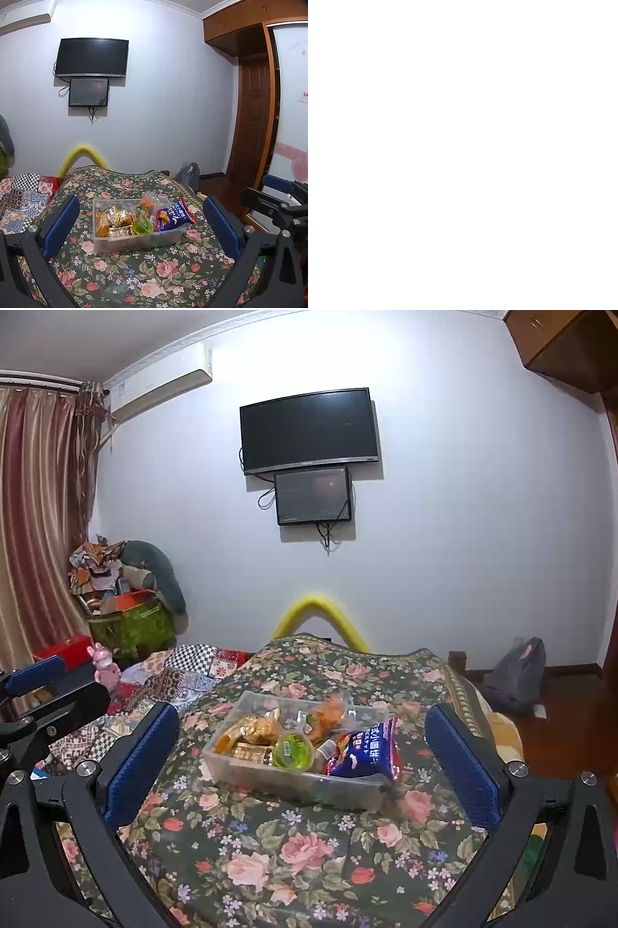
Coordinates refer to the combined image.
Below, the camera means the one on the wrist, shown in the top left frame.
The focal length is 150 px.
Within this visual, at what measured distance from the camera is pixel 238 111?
6.559ft

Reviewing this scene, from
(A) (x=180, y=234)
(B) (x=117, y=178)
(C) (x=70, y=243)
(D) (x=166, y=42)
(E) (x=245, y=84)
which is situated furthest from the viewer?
(E) (x=245, y=84)

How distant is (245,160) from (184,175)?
0.996 metres

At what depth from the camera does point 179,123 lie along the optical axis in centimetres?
180.8

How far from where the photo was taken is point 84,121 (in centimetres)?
139.5

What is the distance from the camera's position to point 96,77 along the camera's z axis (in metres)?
1.258

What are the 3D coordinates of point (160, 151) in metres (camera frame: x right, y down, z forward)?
(0.074, -0.027, 1.821)

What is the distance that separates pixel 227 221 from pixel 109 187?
0.652 metres

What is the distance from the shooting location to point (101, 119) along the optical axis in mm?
1452

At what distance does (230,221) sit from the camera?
0.247 feet

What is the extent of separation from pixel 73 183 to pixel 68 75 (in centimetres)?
110.9

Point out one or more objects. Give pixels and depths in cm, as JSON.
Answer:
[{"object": "smaller dark screen", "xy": [89, 92], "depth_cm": 125.7}]

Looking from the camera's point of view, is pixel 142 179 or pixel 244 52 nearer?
pixel 142 179

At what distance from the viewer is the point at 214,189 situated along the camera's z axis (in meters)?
2.011

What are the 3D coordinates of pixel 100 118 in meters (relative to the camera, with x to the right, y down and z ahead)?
(-0.546, -0.372, 1.446)

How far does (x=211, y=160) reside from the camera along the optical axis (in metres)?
2.213

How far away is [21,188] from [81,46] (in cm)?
136.6

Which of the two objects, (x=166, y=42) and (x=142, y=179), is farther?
(x=166, y=42)
